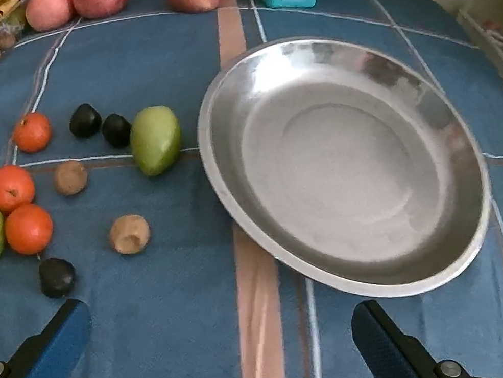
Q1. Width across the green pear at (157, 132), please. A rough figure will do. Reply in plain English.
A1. The physical width of the green pear at (157, 132) comes out to 35 millimetres.

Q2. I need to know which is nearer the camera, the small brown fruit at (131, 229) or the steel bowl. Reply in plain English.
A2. The nearer to the camera, of the small brown fruit at (131, 229) and the steel bowl, is the small brown fruit.

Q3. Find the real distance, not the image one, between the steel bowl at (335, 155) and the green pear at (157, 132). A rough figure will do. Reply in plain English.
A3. As the crow flies, the steel bowl at (335, 155) to the green pear at (157, 132) is 134 millimetres.

